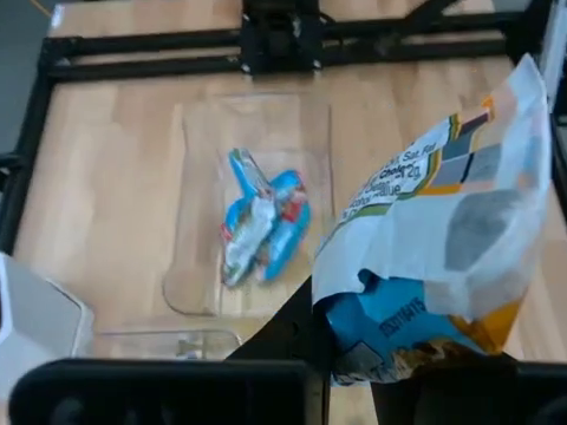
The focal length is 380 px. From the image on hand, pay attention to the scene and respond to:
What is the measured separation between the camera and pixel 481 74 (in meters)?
0.57

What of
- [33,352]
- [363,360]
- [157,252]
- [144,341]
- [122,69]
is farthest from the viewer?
[122,69]

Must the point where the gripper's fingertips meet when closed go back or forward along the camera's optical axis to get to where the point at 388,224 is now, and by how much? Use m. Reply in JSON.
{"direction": "back", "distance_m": 0.032}

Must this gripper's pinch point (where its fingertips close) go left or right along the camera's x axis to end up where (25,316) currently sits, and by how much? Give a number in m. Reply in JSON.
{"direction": "left", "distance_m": 0.250}

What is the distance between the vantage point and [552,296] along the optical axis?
439 mm

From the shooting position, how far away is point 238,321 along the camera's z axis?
1.482 ft

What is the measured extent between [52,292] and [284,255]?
254 mm

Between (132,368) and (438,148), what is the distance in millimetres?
72

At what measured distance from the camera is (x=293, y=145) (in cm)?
54.4

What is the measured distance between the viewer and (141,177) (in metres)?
0.54

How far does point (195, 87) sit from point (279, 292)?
0.34m

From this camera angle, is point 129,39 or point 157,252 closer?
point 157,252

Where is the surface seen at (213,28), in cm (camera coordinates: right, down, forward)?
(-11.4, -29.9, 62.6)

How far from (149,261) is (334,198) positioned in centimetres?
25.2

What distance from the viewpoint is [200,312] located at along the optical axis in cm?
45.9

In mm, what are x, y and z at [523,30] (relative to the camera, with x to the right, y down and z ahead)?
(350, -266, 542)

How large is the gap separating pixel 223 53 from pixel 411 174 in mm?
596

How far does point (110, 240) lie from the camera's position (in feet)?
1.66

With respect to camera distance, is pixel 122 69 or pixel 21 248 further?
pixel 122 69

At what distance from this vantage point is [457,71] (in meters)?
0.58

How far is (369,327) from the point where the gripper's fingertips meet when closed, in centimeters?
3.7

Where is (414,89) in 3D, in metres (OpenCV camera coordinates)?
(0.197, -0.186, 0.570)

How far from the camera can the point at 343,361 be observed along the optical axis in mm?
82

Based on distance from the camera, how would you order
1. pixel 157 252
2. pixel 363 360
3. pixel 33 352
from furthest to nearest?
1. pixel 157 252
2. pixel 33 352
3. pixel 363 360

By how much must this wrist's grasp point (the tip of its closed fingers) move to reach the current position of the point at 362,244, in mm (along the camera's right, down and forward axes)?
(3, -13, -30)

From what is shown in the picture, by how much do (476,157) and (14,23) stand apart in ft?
8.33

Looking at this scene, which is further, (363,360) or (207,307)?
(207,307)
